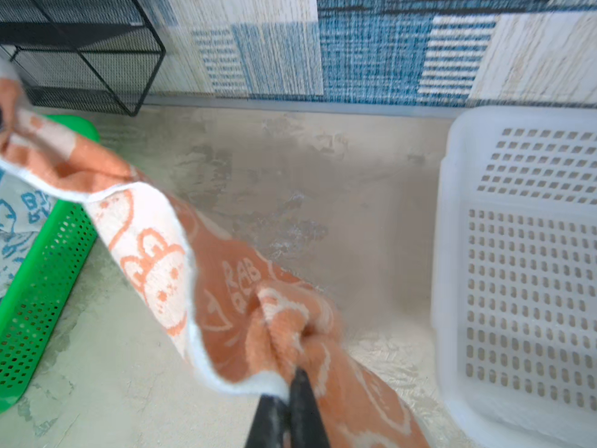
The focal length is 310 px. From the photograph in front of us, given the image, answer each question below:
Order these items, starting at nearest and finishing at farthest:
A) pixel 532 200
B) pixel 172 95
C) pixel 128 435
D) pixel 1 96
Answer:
pixel 1 96, pixel 128 435, pixel 532 200, pixel 172 95

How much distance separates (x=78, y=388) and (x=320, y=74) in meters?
0.51

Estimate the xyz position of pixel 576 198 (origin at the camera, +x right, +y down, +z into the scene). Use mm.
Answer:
(295, -26, 339)

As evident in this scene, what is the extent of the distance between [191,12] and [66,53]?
0.26 meters

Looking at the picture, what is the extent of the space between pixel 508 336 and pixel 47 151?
1.328 ft

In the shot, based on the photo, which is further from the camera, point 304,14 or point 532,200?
point 304,14

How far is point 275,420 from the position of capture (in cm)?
7.4

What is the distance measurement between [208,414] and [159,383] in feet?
0.22

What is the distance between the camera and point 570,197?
340 mm

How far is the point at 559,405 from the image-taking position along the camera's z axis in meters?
0.28

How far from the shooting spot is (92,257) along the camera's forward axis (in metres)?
0.42

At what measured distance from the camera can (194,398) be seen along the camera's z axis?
328 millimetres

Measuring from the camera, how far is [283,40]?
0.44m

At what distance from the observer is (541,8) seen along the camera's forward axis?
0.34 m

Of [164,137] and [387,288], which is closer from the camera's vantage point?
[387,288]

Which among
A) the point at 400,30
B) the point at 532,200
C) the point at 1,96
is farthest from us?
the point at 400,30

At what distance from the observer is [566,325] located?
0.989ft

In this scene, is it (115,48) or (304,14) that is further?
(115,48)

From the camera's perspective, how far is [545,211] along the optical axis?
1.140ft

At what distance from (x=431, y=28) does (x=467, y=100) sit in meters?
0.12

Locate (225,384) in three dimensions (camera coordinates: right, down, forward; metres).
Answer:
(-0.021, 0.042, 0.086)

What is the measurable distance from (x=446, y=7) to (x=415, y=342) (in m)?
0.36

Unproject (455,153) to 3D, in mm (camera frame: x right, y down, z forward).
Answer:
(144, -61, 287)
